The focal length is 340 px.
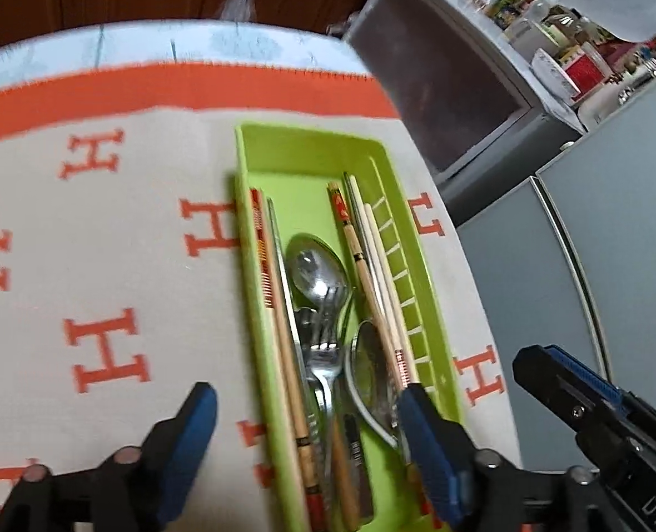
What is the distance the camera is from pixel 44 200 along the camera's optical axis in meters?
0.175

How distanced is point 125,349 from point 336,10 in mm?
1033

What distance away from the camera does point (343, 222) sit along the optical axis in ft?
0.828

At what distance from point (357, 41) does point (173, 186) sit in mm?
861

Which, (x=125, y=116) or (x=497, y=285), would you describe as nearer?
(x=125, y=116)

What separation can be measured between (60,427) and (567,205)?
679 mm

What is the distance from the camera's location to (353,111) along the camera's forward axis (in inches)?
13.09

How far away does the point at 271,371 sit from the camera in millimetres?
162

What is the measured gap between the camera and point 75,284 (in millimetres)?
166

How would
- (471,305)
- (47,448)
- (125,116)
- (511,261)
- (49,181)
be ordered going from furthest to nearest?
(511,261) → (471,305) → (125,116) → (49,181) → (47,448)

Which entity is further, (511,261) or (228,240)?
(511,261)

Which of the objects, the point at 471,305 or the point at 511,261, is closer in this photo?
the point at 471,305

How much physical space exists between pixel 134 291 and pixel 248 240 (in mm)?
77

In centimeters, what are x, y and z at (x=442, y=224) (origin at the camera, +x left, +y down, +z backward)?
(-10.7, -4.1, -30.6)

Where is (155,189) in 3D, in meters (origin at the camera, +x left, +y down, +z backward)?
(0.119, -0.057, -0.214)

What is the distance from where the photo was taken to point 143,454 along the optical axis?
0.065m

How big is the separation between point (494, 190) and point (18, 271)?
750 millimetres

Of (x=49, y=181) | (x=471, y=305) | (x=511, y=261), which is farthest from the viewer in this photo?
(x=511, y=261)

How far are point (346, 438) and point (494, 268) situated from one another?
539 millimetres

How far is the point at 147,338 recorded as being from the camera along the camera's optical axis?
0.569ft

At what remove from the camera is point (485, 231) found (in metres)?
0.626

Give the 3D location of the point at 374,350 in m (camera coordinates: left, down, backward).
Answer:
(-0.029, 0.051, -0.205)

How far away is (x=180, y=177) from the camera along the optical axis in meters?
0.225
